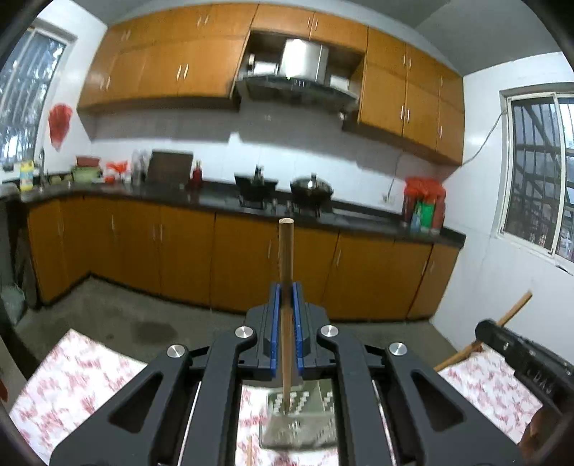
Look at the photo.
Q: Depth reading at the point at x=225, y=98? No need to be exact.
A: 1.3 m
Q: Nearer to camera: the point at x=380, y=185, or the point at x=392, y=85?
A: the point at x=392, y=85
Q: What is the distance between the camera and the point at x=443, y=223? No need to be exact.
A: 1.7 m
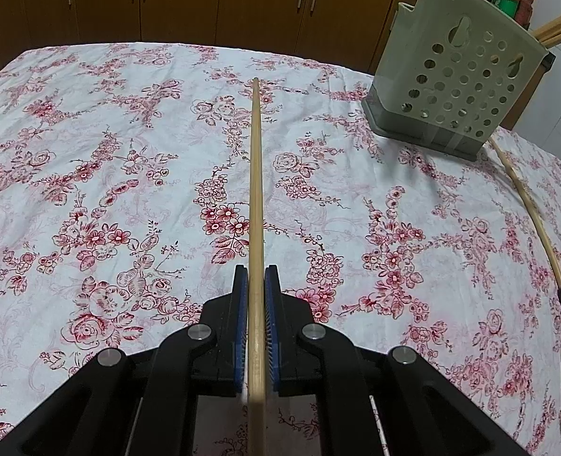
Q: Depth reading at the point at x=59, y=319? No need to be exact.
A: 0.1 m
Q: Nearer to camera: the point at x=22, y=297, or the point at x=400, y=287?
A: the point at x=22, y=297
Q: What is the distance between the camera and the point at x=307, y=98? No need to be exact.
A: 0.2 m
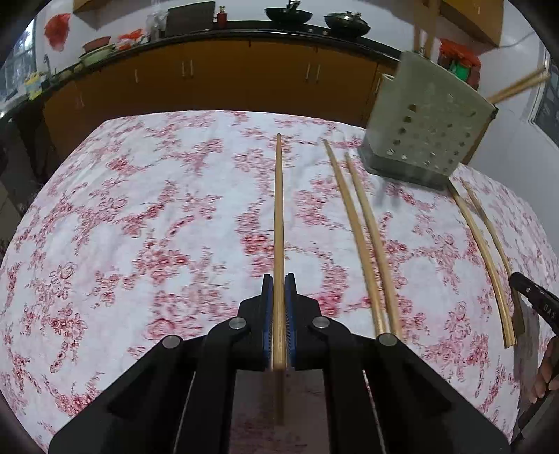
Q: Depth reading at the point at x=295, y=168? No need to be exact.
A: 0.2 m
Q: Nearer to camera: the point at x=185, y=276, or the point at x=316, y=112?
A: the point at x=185, y=276
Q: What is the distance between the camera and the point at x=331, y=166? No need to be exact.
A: 0.2 m
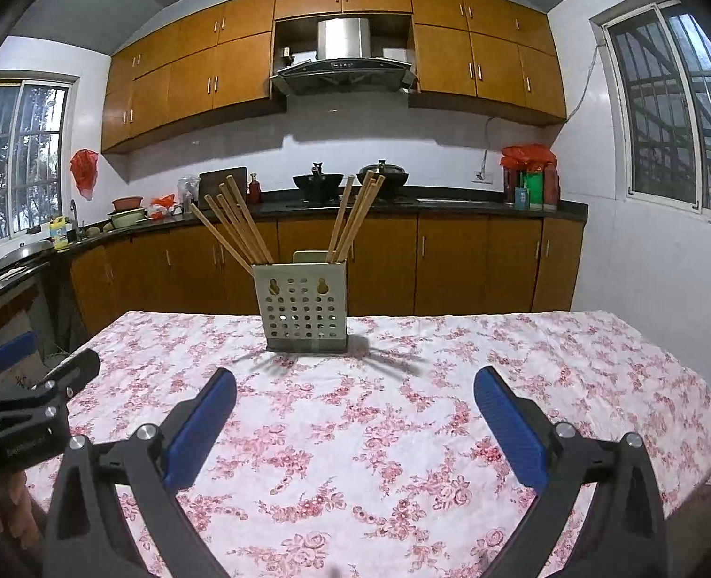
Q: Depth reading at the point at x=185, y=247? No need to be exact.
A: 1.6 m
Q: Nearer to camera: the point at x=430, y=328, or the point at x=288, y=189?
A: the point at x=430, y=328
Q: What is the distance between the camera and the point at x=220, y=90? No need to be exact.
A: 1.4 m
